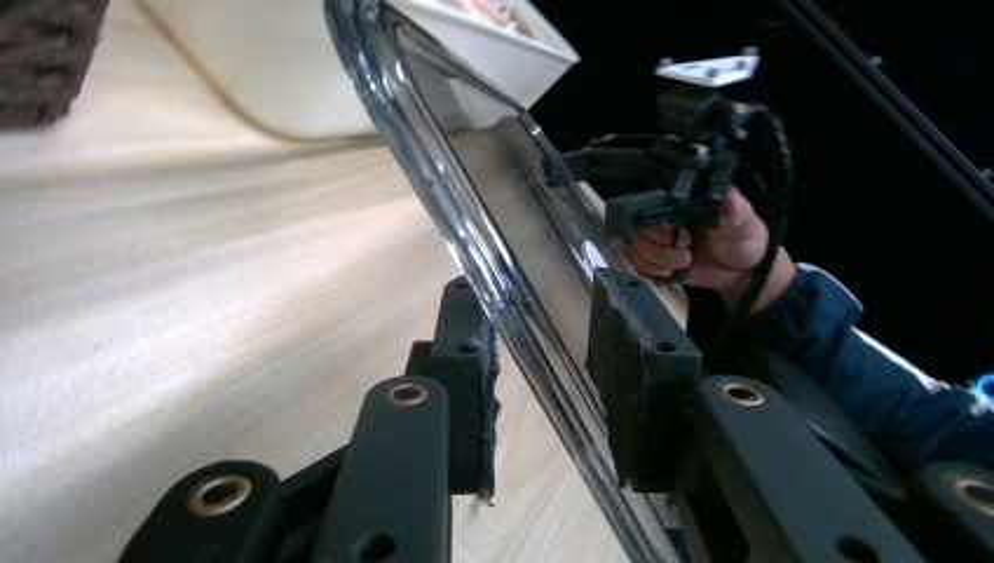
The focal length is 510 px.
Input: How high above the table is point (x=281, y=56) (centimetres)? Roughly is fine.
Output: Its height is 3 cm.
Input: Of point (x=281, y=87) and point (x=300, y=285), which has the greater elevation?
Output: Point (x=281, y=87) is higher.
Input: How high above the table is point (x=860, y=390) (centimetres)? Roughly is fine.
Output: Its height is 5 cm.
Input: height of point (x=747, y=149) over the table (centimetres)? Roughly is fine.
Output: It's 11 cm up.
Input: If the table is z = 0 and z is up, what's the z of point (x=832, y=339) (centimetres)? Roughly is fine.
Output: It's 6 cm up.
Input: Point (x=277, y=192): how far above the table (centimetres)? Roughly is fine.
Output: It's 0 cm up.
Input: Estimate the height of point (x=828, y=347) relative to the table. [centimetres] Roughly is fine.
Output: Its height is 6 cm.
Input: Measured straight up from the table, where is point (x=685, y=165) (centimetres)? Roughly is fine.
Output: Its height is 8 cm.
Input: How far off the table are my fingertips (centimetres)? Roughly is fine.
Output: The drop is 7 cm.
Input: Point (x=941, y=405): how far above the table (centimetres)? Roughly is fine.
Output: It's 9 cm up.
